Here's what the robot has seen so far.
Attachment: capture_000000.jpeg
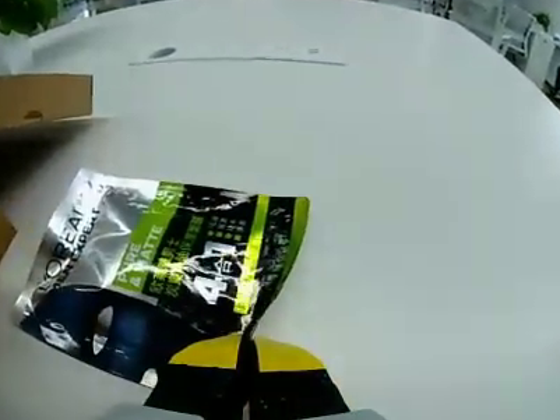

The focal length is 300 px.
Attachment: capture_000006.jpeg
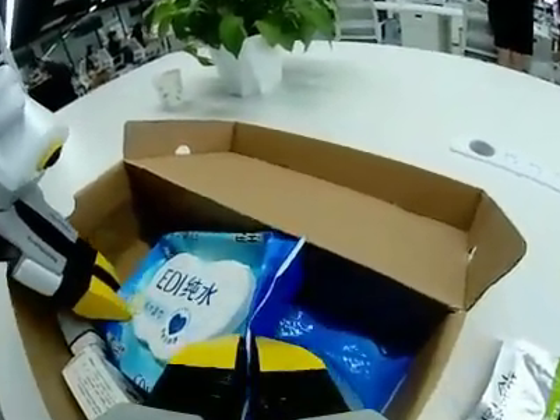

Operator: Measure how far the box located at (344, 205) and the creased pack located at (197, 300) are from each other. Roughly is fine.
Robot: Approximately 130 mm
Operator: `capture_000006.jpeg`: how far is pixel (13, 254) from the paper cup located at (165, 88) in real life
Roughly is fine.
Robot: Approximately 562 mm
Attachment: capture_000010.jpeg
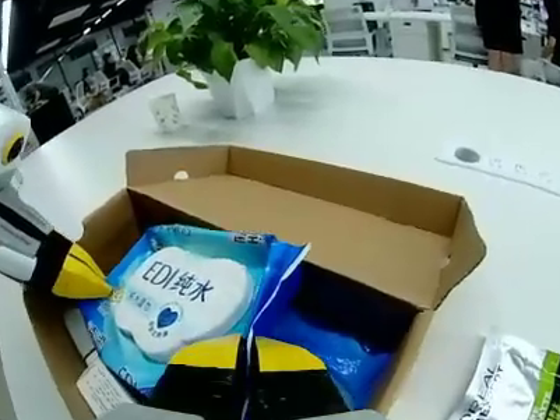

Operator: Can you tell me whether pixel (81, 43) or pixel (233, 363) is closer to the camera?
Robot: Pixel (233, 363)
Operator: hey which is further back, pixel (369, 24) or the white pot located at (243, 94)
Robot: Pixel (369, 24)
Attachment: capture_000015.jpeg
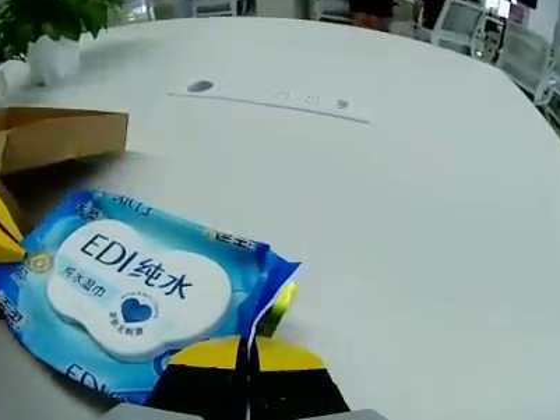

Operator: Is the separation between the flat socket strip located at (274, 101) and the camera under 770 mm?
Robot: Yes
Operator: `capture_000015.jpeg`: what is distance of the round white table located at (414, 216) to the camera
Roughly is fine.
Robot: Approximately 243 mm
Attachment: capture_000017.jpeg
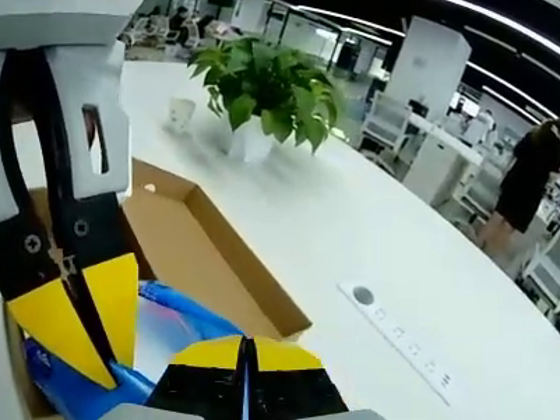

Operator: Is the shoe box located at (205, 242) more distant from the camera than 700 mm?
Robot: No
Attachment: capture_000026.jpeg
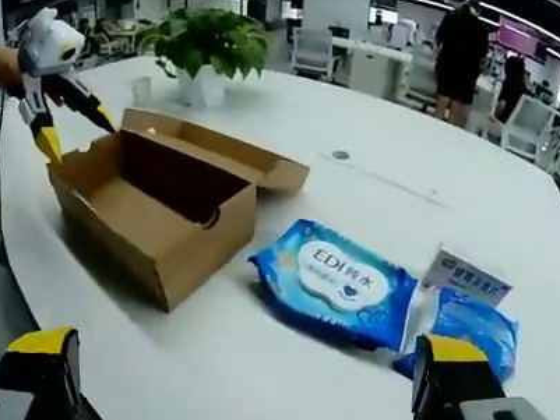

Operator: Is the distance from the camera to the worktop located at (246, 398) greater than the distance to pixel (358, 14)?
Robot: No
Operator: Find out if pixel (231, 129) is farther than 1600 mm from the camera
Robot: No
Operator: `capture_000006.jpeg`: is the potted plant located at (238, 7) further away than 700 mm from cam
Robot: No
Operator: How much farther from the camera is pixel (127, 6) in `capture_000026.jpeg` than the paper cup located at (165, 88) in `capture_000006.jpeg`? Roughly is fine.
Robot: 4000 mm
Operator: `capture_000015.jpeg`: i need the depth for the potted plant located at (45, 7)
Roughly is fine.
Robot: Approximately 358 mm
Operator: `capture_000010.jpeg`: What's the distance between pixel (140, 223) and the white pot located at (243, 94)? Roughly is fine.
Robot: Approximately 392 mm
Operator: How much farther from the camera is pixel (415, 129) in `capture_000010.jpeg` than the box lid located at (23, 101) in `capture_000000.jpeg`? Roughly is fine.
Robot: 301 mm
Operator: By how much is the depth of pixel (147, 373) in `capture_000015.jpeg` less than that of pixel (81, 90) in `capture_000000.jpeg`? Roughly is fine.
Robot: 103 mm
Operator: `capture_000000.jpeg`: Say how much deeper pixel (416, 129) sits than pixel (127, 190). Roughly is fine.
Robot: Approximately 59 mm
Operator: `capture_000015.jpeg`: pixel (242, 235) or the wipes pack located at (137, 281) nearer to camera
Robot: The wipes pack located at (137, 281)
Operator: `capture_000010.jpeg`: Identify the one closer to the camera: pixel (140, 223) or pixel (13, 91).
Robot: Pixel (140, 223)
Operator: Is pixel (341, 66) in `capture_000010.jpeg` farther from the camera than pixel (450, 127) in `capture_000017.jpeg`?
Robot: No
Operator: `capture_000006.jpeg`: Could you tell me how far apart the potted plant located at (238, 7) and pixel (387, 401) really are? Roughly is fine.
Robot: Approximately 558 mm
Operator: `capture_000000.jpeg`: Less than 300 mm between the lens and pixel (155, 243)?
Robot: Yes
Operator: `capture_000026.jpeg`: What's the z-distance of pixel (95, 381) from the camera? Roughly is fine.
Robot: Approximately 209 mm
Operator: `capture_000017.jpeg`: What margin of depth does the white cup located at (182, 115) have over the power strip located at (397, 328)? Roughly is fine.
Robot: Approximately 287 mm
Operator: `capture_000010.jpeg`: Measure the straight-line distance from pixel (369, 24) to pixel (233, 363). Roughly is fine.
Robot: Approximately 3465 mm
